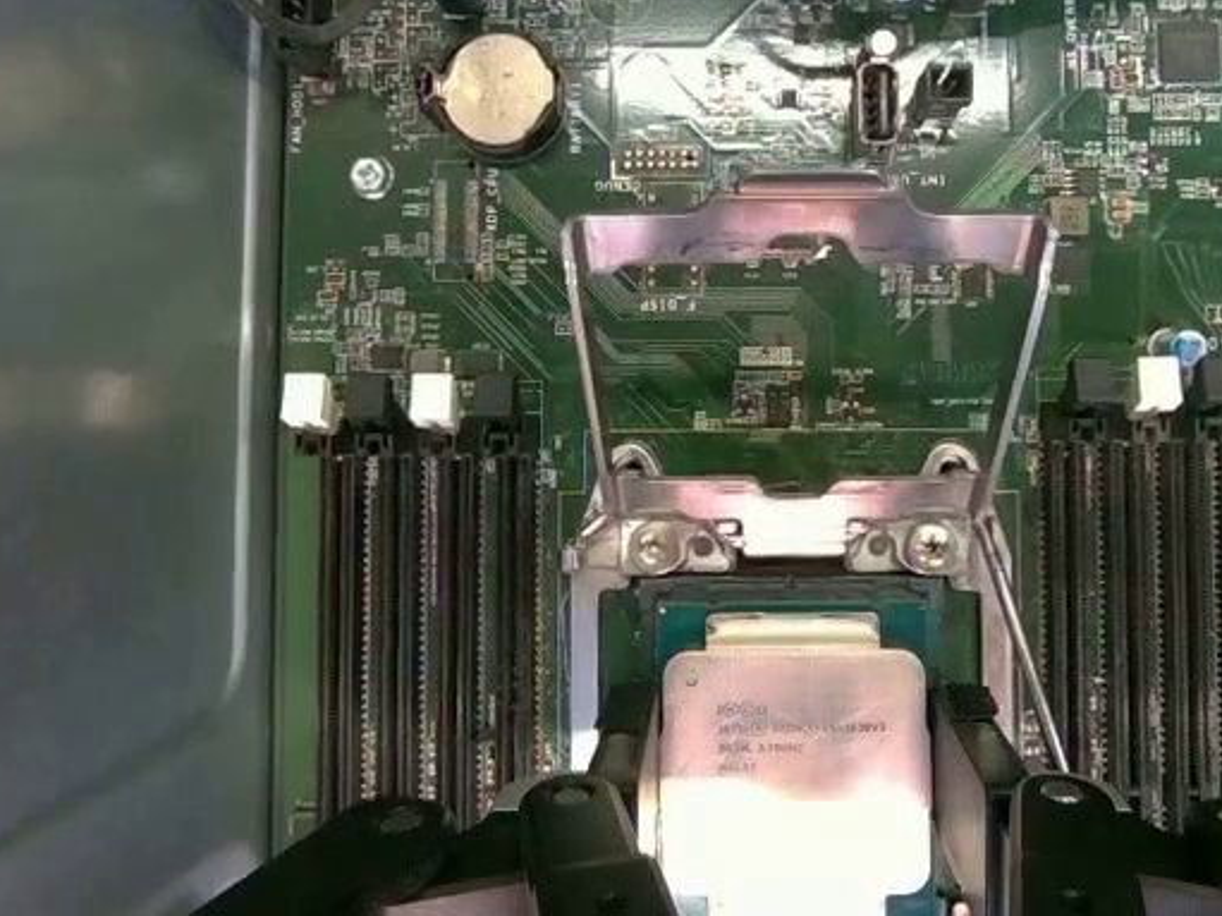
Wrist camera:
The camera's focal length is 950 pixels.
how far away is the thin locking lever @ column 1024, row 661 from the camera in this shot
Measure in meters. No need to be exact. I'd say 0.16 m.
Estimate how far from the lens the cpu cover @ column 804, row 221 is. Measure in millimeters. Close to 166 mm.
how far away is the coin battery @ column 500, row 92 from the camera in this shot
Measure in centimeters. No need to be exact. It's 16 cm away.
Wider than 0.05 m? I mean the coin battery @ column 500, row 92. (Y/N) N.
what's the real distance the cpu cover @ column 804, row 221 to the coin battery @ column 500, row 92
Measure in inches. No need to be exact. That's roughly 2 in.
